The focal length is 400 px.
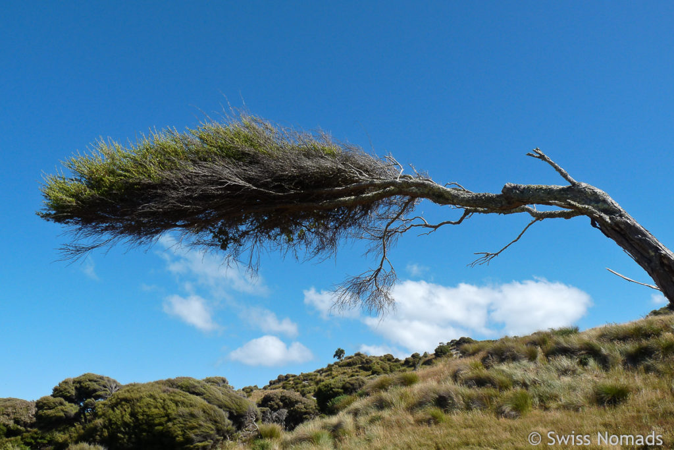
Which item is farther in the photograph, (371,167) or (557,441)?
(371,167)

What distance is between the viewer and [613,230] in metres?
4.70

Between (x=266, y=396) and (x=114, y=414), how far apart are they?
226 inches

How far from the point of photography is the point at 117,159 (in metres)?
7.40

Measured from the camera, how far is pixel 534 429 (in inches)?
228

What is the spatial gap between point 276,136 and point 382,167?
196cm

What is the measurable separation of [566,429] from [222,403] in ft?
26.8

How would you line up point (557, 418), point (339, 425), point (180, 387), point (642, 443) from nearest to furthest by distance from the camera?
1. point (642, 443)
2. point (557, 418)
3. point (339, 425)
4. point (180, 387)

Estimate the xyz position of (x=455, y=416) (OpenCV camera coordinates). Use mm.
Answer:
(2195, 3526, 7395)

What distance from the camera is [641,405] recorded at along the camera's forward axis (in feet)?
20.0

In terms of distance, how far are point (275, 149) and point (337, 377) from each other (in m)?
13.9

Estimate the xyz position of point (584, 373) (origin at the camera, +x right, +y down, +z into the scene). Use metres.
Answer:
(5.13, 3.07, 8.29)

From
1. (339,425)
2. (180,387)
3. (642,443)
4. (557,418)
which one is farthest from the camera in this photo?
(180,387)

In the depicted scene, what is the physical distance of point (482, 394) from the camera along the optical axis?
8109 millimetres

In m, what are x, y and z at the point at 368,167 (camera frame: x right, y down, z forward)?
(0.53, -0.98, 6.83)

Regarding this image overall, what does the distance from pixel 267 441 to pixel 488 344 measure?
7.56m

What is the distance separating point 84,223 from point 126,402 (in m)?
4.77

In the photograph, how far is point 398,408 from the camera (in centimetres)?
871

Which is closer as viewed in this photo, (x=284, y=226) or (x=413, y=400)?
(x=284, y=226)

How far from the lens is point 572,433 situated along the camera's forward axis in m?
5.49

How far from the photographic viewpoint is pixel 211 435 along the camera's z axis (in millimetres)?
9297

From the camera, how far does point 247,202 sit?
6.66 meters
